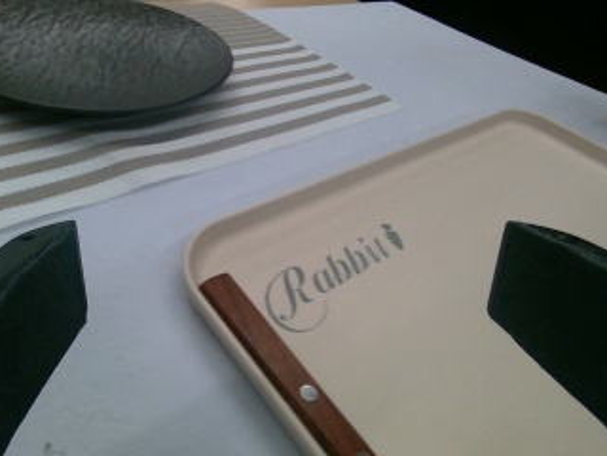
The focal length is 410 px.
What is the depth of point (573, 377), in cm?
7.5
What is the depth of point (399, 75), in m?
0.430
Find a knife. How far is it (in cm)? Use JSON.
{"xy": [287, 377], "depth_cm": 15.8}
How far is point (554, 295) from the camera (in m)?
0.079
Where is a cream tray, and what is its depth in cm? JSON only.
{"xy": [450, 190], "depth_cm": 28.0}
